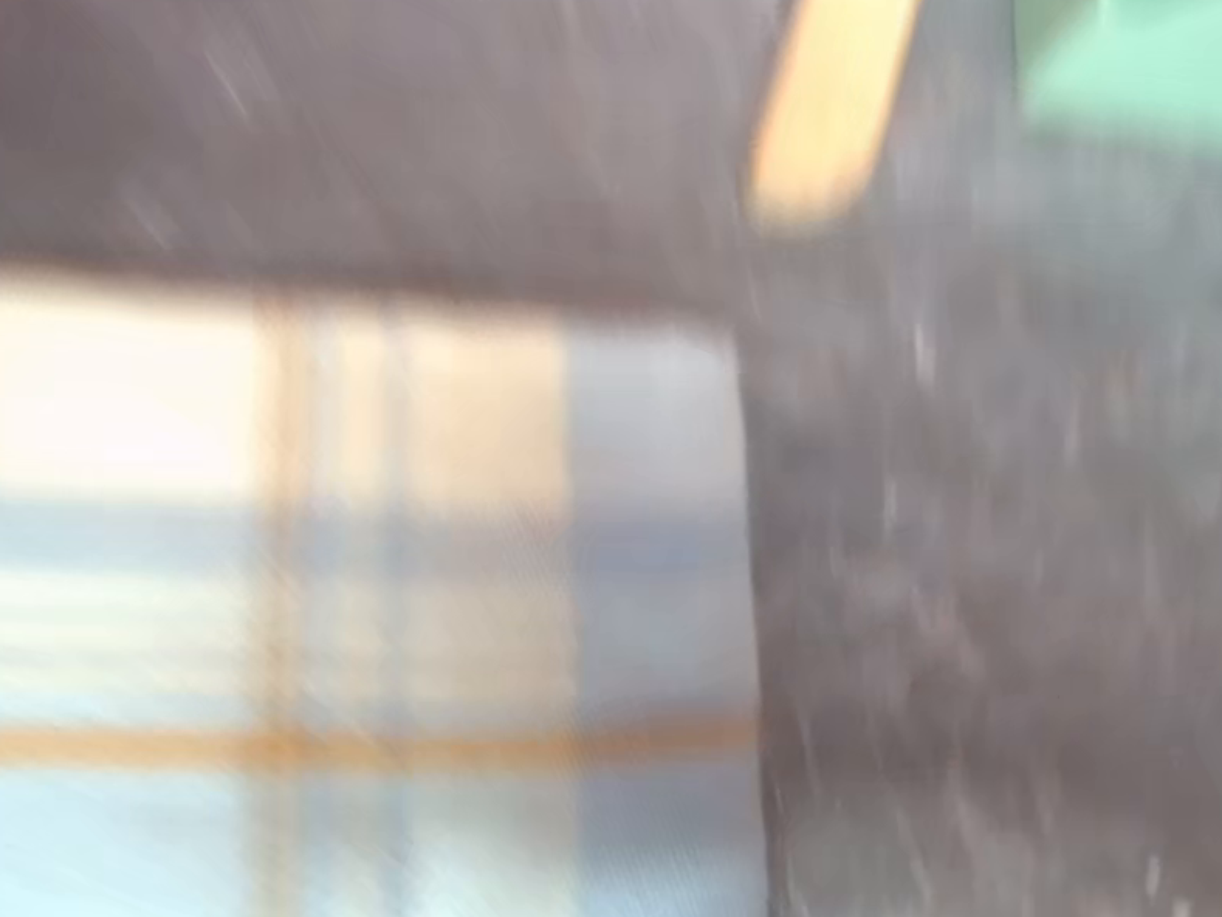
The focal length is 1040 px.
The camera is 24.3 cm above the floor.
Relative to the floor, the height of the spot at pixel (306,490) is 2.0 cm.
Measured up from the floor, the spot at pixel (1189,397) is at 0.0 cm.
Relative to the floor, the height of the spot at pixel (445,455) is 2.0 cm.
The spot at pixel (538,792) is 1.8 cm above the floor.
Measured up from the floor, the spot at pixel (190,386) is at 2.0 cm.
